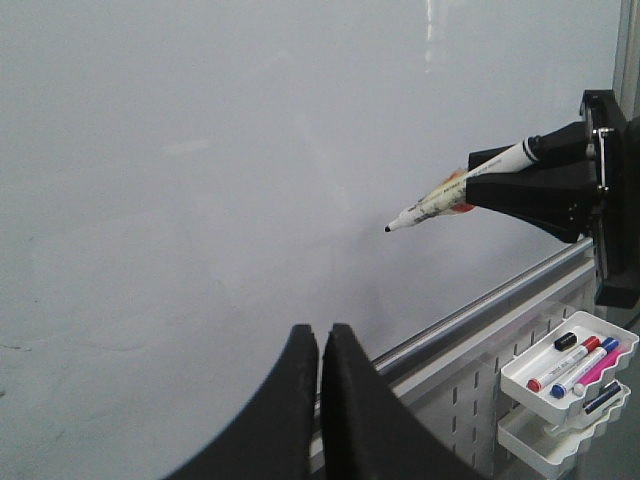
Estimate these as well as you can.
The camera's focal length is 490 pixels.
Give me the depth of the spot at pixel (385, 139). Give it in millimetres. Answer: 396 mm
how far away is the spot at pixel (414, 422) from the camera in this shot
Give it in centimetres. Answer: 8 cm
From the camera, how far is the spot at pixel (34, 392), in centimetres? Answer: 28 cm
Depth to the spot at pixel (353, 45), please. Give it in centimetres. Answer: 35 cm
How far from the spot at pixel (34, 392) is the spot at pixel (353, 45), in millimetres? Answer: 297 mm
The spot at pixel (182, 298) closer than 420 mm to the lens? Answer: Yes
